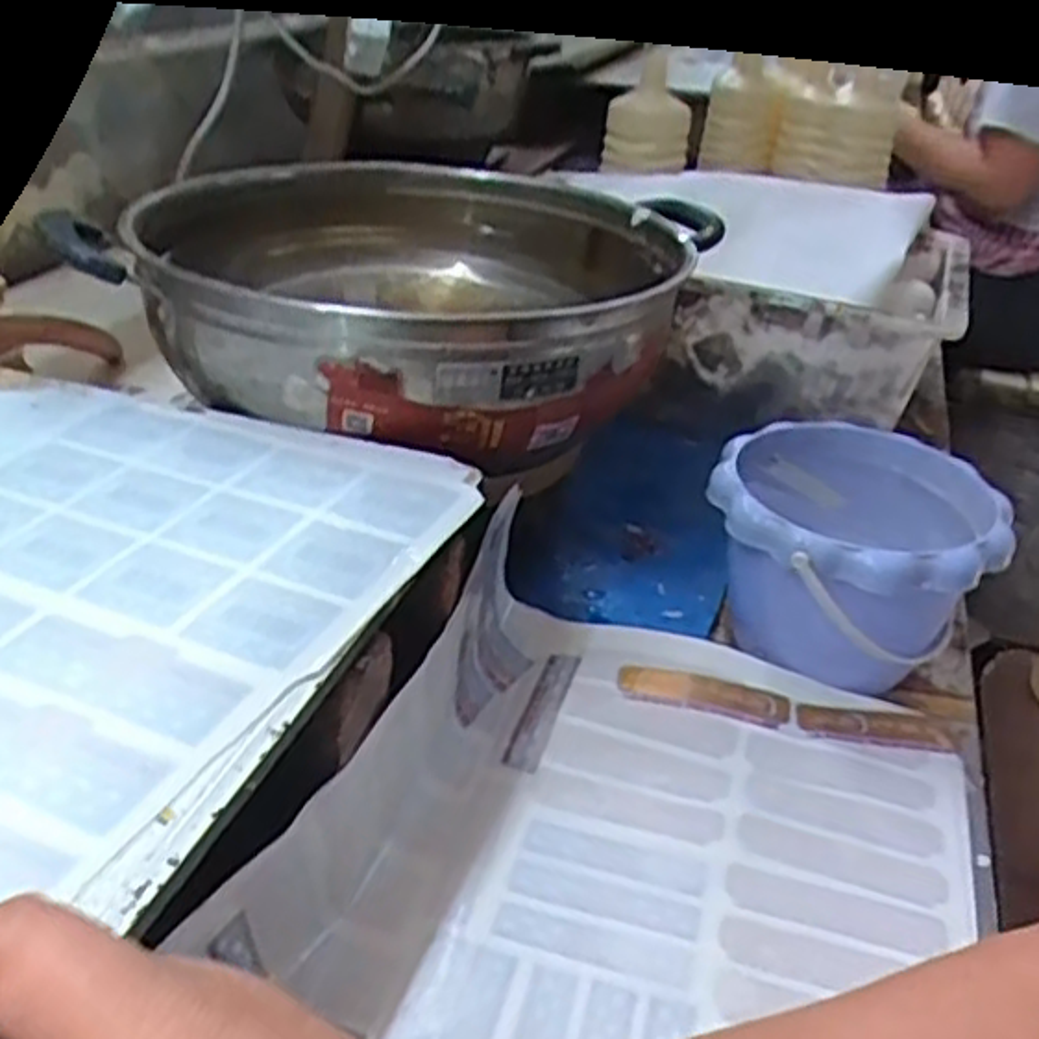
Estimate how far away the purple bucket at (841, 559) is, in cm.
59.8
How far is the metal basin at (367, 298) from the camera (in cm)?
63.7
